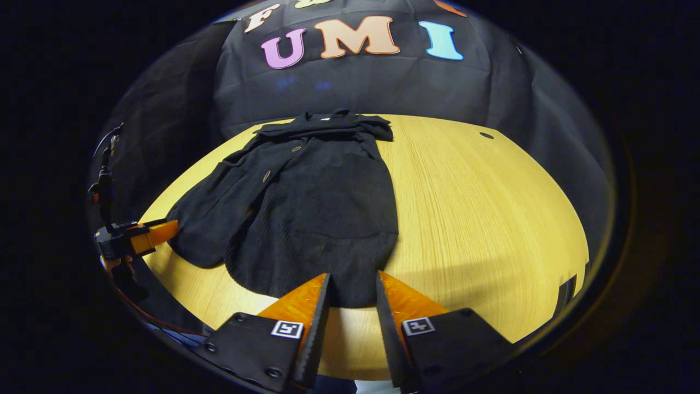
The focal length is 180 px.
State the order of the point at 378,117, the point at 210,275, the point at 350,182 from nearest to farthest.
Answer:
1. the point at 210,275
2. the point at 350,182
3. the point at 378,117

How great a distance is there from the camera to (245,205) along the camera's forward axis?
0.721 feet

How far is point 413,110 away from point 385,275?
79.2cm

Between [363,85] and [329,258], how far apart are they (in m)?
0.818

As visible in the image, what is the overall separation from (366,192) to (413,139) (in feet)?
0.819

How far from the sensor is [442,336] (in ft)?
0.168

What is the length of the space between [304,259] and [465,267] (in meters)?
0.154

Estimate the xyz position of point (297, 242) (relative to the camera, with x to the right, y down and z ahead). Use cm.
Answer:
(-4.9, 3.2, 17.5)

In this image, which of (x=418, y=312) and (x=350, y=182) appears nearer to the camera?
(x=418, y=312)

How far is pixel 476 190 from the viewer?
8.45 inches

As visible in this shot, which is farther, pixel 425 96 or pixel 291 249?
pixel 425 96

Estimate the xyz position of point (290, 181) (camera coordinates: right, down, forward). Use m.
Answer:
(-0.083, -0.056, 0.255)

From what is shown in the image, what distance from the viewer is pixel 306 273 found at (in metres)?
0.151

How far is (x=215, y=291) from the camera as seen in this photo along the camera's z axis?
132 mm

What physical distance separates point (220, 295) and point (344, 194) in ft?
0.647

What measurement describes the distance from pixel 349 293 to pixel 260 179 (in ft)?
0.797

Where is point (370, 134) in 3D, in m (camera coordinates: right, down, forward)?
(0.053, -0.196, 0.353)

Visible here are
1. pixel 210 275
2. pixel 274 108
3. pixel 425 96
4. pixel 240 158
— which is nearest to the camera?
pixel 210 275

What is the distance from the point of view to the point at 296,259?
160mm

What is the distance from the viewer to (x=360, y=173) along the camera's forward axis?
24.7 centimetres

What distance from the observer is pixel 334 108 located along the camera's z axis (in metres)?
0.722

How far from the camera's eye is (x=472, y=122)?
54.5cm
